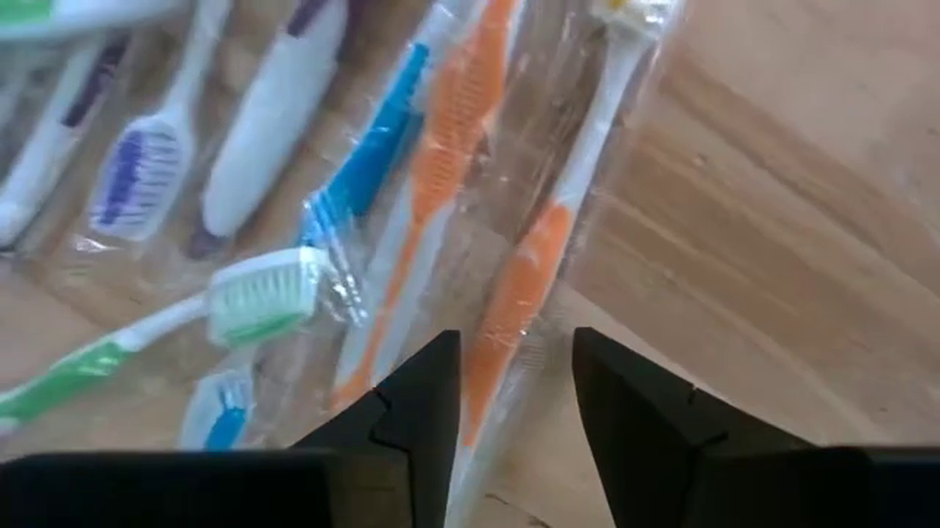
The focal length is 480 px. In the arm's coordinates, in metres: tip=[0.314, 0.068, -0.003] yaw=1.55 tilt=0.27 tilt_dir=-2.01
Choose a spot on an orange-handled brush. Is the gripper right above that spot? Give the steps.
Orange-handled brush: at (517, 299)
Where the gripper would land: (527, 337)
Offset right in the picture ≈ -0.002 m
Offset up in the picture ≈ 0.009 m
Picture right, in the arm's axes = (cos(yaw), sin(yaw)) = (cos(1.55), sin(1.55)) = (0.021, 1.000)
Picture up, in the arm's axes = (-sin(yaw), cos(yaw)) = (-1.000, 0.021)
Move = offset right × picture right + offset up × picture up = -0.002 × (0.021, 1.000) + 0.009 × (-1.000, 0.021) = (-0.009, -0.002) m
Goal = tip + move = (0.314, 0.068) + (-0.009, -0.002) = (0.305, 0.066) m
Distance to move = √((-0.009)² + (-0.002)²) = 0.009 m
Lined up (within 0.02 m)? 0.009 < 0.02, so yes
